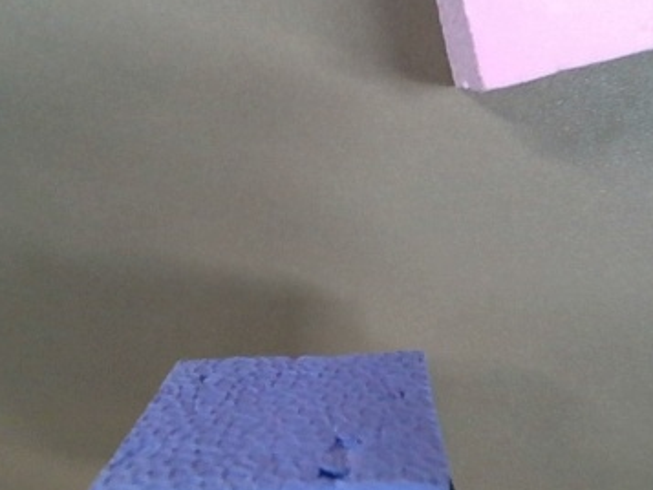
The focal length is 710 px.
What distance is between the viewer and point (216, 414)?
0.140 meters

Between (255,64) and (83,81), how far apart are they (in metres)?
0.051

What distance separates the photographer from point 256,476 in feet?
0.379

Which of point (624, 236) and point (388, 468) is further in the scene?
point (624, 236)

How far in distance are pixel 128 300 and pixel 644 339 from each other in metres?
0.159

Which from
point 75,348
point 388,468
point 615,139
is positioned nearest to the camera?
point 388,468

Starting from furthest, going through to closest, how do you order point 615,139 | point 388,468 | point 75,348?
point 75,348 > point 615,139 > point 388,468

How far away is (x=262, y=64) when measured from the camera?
20.3 centimetres

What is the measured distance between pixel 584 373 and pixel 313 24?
0.133 m

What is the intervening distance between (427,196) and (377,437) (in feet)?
0.319

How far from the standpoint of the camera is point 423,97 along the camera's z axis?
0.202 m

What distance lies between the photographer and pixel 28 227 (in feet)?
0.719

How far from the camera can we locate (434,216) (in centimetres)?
20.9

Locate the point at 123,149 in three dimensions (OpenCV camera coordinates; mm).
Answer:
(-60, -29, 211)

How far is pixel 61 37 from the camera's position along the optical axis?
20.5 centimetres

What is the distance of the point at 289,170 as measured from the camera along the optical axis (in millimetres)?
209

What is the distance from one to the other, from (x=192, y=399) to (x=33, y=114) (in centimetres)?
11.3

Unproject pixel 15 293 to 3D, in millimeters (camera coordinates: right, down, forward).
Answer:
(-98, 15, 224)

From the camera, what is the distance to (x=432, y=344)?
0.219 metres

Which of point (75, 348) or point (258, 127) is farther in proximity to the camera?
point (75, 348)

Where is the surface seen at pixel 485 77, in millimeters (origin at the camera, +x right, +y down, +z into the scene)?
(33, -34, 144)

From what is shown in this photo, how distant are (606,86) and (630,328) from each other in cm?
7.3

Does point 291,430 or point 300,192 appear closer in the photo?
point 291,430
